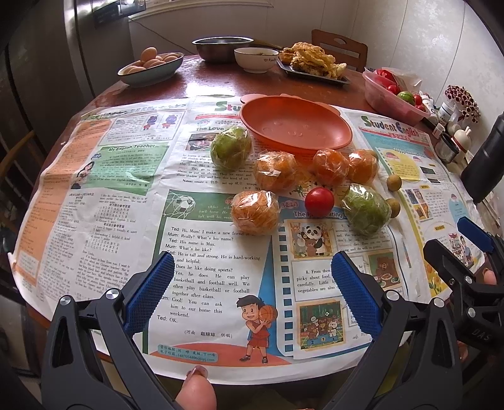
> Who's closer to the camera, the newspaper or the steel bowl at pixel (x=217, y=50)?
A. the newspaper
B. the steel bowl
A
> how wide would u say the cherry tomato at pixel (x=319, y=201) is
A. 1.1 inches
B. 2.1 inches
A
